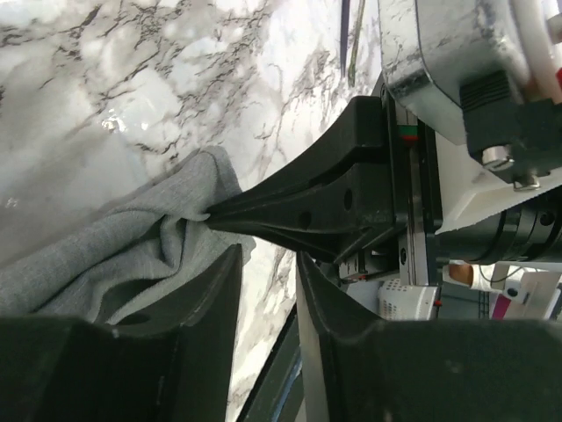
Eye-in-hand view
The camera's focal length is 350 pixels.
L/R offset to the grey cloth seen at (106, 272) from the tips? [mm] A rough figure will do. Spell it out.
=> left by sixty-seven millimetres
